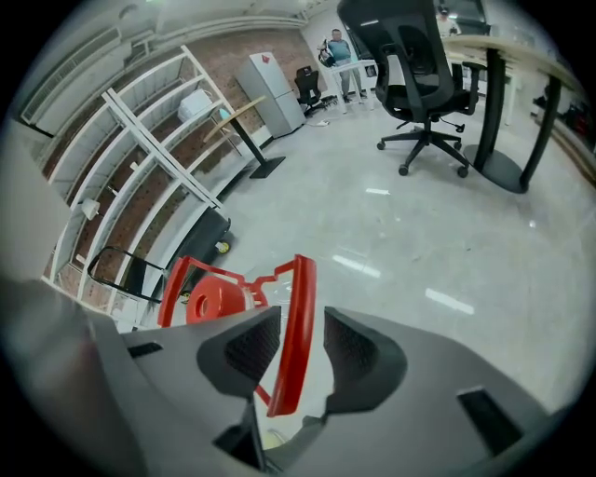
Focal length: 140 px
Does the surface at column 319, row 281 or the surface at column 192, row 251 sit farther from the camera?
the surface at column 192, row 251
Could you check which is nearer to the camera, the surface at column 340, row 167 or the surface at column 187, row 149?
the surface at column 340, row 167
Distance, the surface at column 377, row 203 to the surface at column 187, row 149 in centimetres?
265.3 cm
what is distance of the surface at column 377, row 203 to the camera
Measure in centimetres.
71.5 cm
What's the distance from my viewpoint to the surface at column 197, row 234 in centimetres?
114.2 cm
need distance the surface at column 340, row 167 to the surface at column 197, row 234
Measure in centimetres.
139.8 cm
